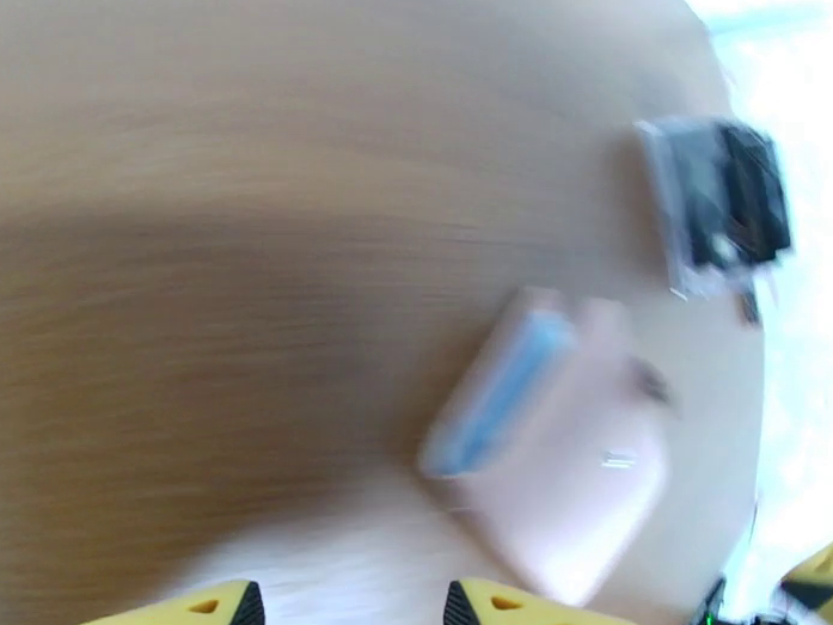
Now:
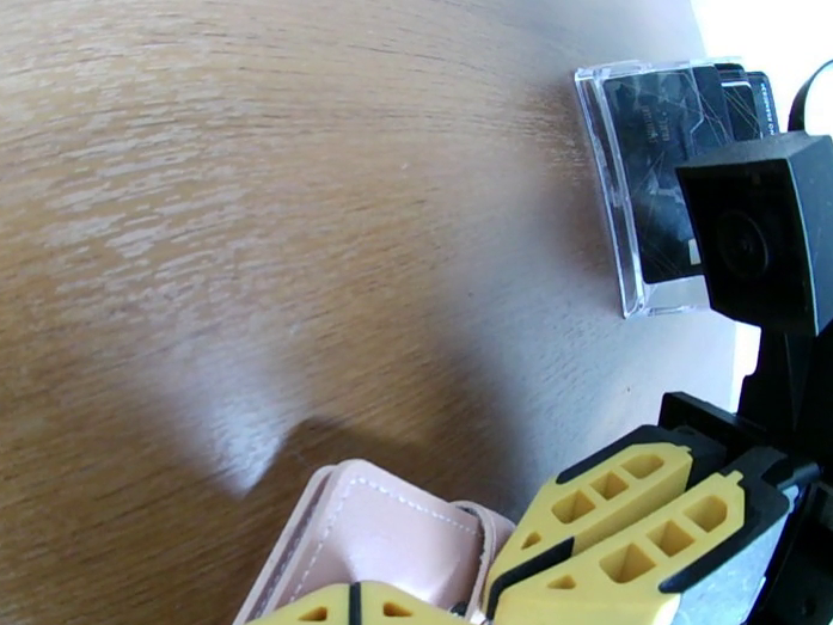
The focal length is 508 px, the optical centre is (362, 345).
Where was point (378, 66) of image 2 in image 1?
[560, 92]
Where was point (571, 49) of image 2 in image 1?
[645, 113]
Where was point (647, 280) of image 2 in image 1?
[688, 265]
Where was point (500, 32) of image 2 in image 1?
[609, 93]
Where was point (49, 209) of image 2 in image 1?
[449, 90]
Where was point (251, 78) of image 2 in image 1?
[517, 77]
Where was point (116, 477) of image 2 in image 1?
[461, 219]
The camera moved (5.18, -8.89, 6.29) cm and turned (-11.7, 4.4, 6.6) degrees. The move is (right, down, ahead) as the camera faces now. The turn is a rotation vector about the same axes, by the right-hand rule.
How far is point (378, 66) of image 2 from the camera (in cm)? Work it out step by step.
Match in image 1: (560, 92)
Lens distortion: too large to triangulate
Depth by eye ~ 9.5 cm
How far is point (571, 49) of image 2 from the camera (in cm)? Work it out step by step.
Match in image 1: (645, 113)
Lens distortion: too large to triangulate
Depth by eye ~ 14.7 cm
